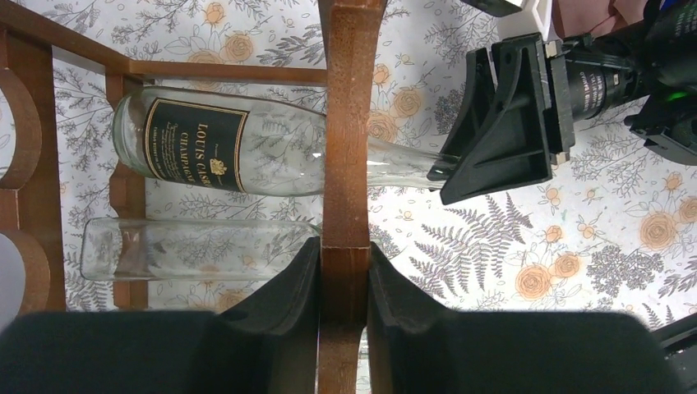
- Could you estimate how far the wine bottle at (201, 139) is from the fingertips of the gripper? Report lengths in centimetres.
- Approximately 13.4 cm.
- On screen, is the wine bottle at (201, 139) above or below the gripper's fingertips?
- Above.
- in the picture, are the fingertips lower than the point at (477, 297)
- No.
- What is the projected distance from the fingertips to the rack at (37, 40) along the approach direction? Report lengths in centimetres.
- Approximately 13.5 cm.
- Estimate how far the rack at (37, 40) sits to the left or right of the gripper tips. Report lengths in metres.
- 0.193 m left.
